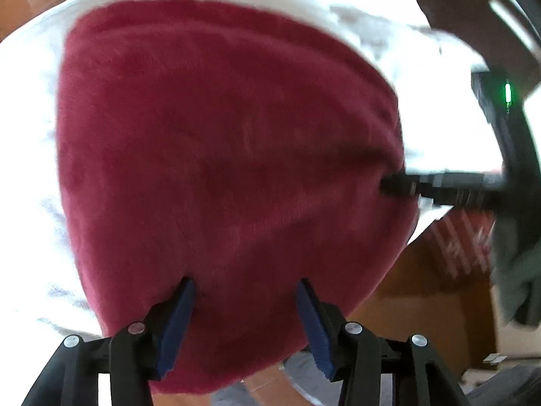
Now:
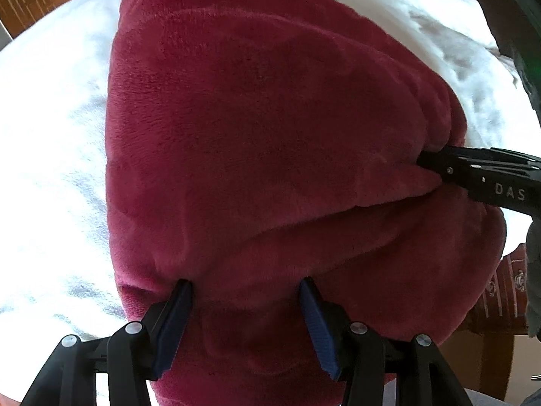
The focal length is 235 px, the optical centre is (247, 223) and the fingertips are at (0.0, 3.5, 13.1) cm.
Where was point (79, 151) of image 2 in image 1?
[43, 178]
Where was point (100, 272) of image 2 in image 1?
[67, 274]
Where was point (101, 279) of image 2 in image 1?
[68, 280]
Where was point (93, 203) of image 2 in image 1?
[56, 217]
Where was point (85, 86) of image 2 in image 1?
[40, 122]
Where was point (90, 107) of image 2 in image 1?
[46, 139]
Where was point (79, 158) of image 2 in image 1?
[44, 183]
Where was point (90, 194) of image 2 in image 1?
[53, 211]
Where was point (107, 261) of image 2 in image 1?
[72, 263]
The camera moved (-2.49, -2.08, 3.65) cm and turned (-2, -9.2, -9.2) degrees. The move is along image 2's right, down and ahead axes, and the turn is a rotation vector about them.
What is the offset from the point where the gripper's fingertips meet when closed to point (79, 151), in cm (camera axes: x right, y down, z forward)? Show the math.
Same point in image 1: (43, 178)
Lens distortion: too large to triangulate
Estimated depth ~ 15.4 cm
Right of the camera ~ -14.2 cm
Down from the camera ~ -6.1 cm
From the fingertips = (right, down, depth) - fingertips = (-14.2, -6.1, 15.4) - (0.0, 3.5, 13.1) = (-14.2, -9.6, 2.3) cm
Between the fingers? no
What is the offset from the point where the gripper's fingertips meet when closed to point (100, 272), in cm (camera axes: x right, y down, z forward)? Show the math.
Same point in image 1: (67, 274)
Lens distortion: too large to triangulate
Estimated depth ~ 13.7 cm
Right of the camera ~ -10.2 cm
Down from the camera ~ 3.4 cm
From the fingertips = (right, down, depth) - fingertips = (-10.2, 3.4, 13.7) - (0.0, 3.5, 13.1) = (-10.2, -0.1, 0.6) cm
Between the fingers? no
